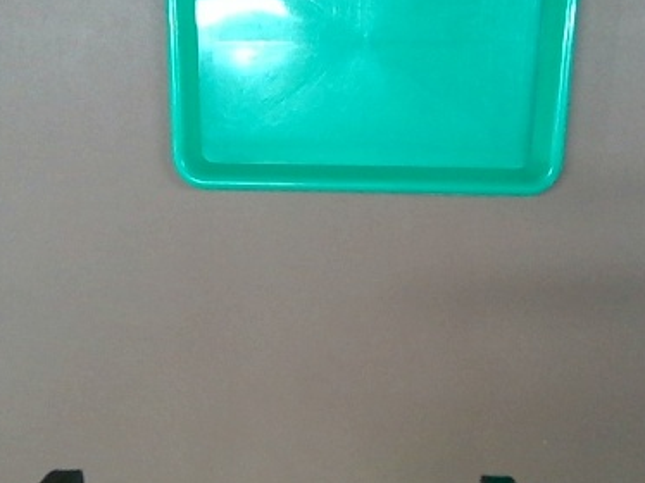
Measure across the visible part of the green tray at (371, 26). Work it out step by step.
Actual span ≈ 33.6 cm
Edge pixels: (169, 33), (573, 33)
Span in the image = 573 - 169 = 404 px
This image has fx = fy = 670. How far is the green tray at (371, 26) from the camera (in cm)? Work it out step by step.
Distance from the camera = focal length * actual span / span in the image = 670 * 33.6 / 404 = 55.7 cm
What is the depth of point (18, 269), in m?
0.649
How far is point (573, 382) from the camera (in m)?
0.649
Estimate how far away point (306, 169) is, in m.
0.603
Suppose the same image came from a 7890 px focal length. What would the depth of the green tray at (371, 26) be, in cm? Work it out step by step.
Distance from the camera = focal length * actual span / span in the image = 7890 * 33.6 / 404 = 656.2 cm
